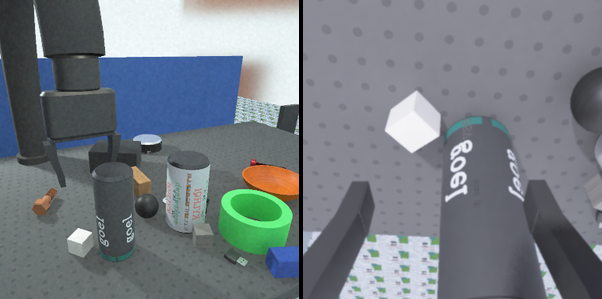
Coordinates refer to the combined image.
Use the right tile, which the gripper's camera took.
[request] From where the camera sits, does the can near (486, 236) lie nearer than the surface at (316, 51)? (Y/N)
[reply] Y
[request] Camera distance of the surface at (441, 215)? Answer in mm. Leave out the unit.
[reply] 167
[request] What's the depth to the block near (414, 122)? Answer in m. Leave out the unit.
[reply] 0.186
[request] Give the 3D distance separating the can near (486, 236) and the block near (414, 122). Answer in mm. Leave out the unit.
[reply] 87
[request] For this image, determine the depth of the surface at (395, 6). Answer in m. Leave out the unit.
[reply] 0.163
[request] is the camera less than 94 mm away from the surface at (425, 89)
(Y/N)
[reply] N
